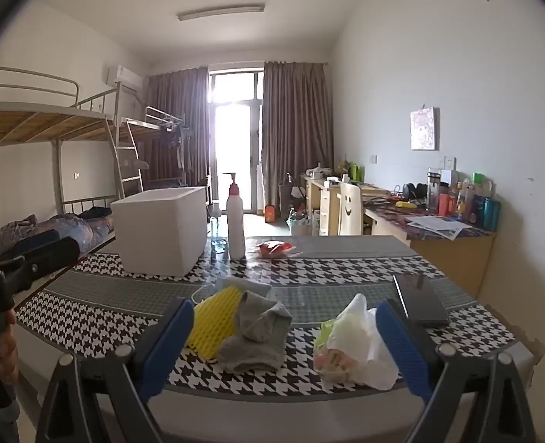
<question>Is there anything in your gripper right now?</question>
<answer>No, my gripper is open and isn't holding anything.</answer>
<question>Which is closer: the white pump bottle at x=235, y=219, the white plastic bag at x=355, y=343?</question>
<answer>white plastic bag</answer>
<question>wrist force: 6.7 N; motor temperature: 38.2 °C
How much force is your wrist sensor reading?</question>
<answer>My wrist sensor is reading 6.7 N.</answer>
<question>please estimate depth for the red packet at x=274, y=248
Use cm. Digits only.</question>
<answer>58.1</answer>
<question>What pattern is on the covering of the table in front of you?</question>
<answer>It has bands of black and white houndstooth alternating with plain grey stripes.</answer>
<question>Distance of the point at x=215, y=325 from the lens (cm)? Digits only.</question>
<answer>27.7</answer>
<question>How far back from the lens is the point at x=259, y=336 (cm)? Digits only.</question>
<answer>26.5</answer>
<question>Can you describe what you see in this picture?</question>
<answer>I see a bright room with a bunk bed on the left, cluttered desks on the right, and a table in front of me with cloths, a crumpled plastic bag, a spray bottle and a big white box on it.</answer>
